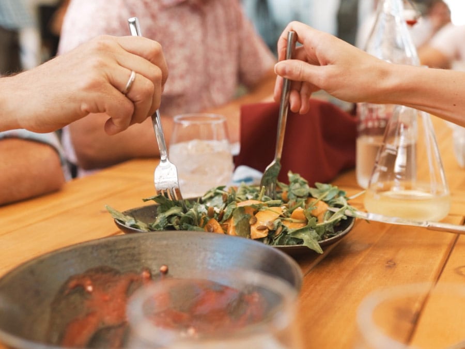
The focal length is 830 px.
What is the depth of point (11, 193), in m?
1.053
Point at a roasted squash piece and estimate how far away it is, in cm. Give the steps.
Location: (264, 222)
Edges: (250, 238), (277, 207)
Apparent size = √((277 - 250)² + (238 - 207)²) = 41 px
Physical size ≈ 3.9 cm
Distance = focal length · physical size / apparent size = 830 · 3.9 / 41 = 79.0 cm
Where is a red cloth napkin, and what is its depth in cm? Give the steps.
Location: (301, 140)
Edges: (241, 136), (354, 145)
Apparent size = √((354 - 241)² + (145 - 136)²) = 113 px
Physical size ≈ 15.6 cm
Distance = focal length · physical size / apparent size = 830 · 15.6 / 113 = 114.6 cm
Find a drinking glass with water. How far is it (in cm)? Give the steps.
Location: (201, 152)
Edges: (199, 113), (203, 194)
Apparent size = √((203 - 199)² + (194 - 113)²) = 81 px
Physical size ≈ 10.2 cm
Distance = focal length · physical size / apparent size = 830 · 10.2 / 81 = 104.5 cm
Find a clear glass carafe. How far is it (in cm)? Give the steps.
Location: (408, 170)
Edges: (407, 107), (409, 218)
Apparent size = √((409 - 407)² + (218 - 107)²) = 111 px
Physical size ≈ 12.5 cm
Distance = focal length · physical size / apparent size = 830 · 12.5 / 111 = 93.5 cm
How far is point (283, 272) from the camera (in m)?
0.646
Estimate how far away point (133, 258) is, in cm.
70.9
